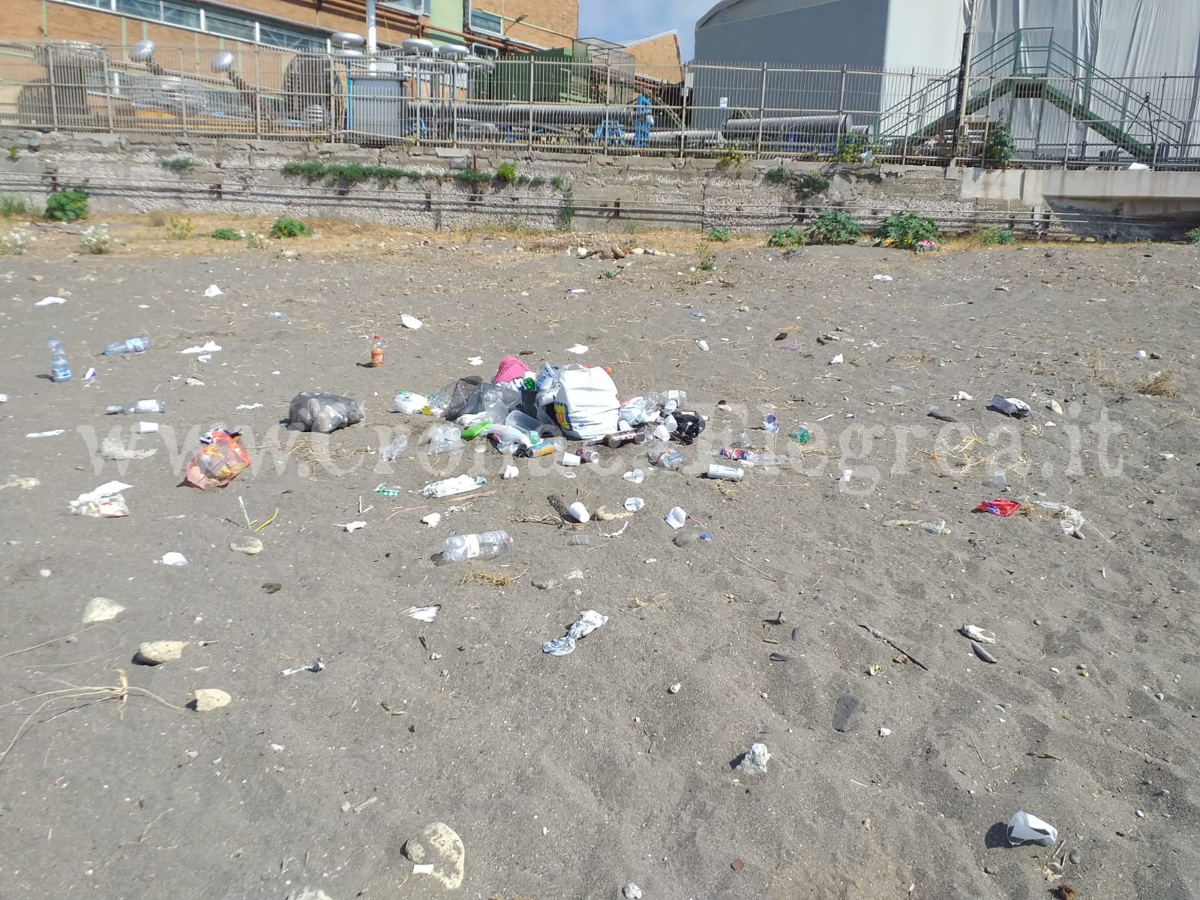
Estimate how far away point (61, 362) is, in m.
6.047
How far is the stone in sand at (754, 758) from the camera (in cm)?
270.9
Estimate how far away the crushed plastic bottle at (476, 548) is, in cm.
388.3
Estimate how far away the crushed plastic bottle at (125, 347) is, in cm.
671.1
